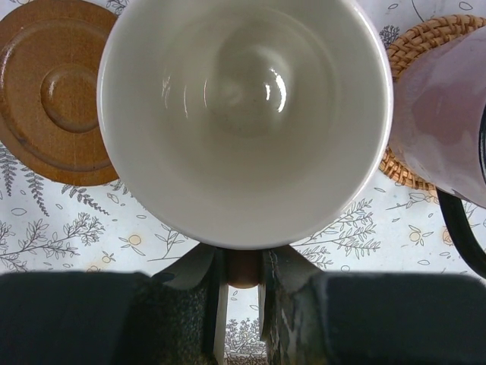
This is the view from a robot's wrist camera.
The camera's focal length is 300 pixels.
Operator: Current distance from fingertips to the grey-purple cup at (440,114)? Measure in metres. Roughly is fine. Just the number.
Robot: 0.10
